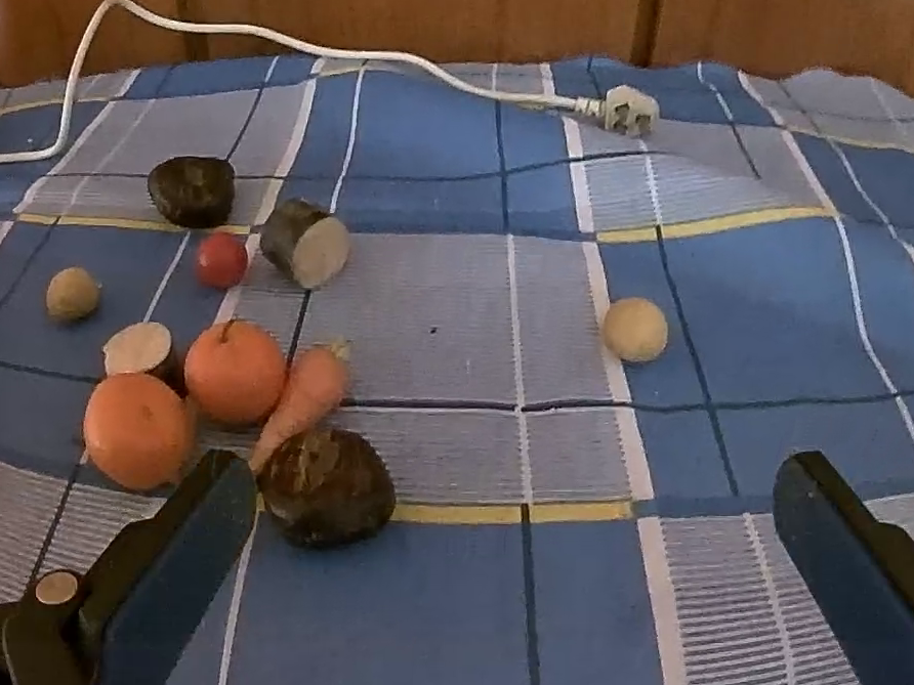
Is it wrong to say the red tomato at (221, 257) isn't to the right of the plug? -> no
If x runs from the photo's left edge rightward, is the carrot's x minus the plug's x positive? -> no
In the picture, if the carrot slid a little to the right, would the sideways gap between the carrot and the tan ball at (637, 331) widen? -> no
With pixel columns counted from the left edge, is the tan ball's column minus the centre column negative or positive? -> positive
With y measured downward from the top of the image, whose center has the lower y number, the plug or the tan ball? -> the plug
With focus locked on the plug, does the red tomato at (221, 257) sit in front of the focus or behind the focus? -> in front of the focus
